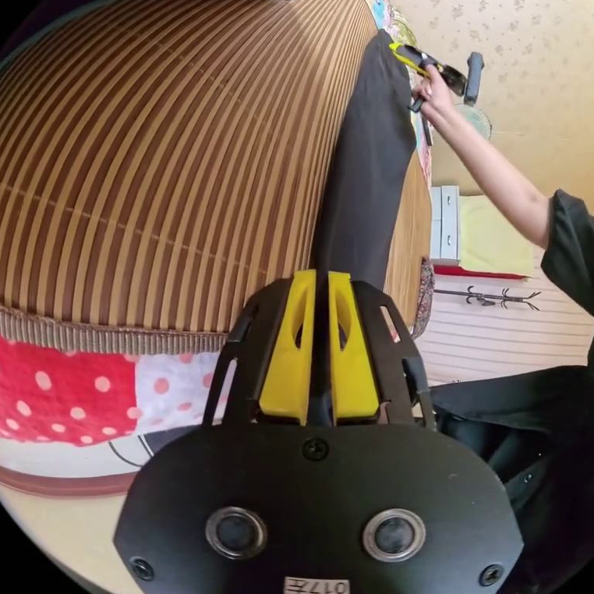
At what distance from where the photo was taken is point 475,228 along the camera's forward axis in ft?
7.193

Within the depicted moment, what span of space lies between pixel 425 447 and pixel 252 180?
7.85 inches

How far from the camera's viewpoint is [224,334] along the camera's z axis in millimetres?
162

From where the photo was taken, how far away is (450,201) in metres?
2.272

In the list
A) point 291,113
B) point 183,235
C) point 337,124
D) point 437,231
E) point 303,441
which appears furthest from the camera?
point 437,231

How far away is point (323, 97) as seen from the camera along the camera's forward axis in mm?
232

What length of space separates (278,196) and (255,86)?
0.374ft

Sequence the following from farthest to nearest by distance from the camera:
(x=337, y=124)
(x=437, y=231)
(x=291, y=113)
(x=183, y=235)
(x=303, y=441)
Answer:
(x=437, y=231) > (x=337, y=124) > (x=291, y=113) > (x=183, y=235) > (x=303, y=441)

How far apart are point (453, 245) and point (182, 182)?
9.729 ft

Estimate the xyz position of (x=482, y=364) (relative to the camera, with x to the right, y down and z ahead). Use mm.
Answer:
(2485, 990, 2244)

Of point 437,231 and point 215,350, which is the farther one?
point 437,231

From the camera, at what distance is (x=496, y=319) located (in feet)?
7.077

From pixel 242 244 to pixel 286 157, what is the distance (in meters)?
0.108

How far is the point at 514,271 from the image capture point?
1.869 metres

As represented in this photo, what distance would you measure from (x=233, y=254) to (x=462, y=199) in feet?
11.122

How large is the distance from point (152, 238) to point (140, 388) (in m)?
0.093

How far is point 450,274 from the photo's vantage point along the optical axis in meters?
2.616

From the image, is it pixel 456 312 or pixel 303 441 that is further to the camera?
pixel 456 312

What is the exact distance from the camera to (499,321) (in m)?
2.131

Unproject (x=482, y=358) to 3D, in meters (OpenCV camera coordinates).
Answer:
(2.483, 0.900, 2.254)

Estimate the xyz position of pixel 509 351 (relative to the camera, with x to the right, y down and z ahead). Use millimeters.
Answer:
(2753, 808, 1987)

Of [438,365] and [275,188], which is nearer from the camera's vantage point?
[275,188]

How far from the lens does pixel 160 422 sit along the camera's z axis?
131mm
